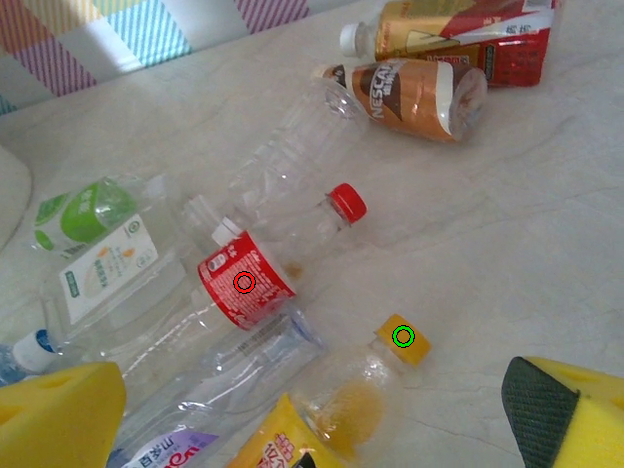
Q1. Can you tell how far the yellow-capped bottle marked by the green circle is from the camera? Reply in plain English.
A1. Roughly 0.22 m.

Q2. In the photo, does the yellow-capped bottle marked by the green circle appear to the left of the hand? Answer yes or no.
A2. No

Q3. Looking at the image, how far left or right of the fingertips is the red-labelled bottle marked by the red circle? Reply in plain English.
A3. Roughly 0.05 m left for the red-labelled bottle marked by the red circle.

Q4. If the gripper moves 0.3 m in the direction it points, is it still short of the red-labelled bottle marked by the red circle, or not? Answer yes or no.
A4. No

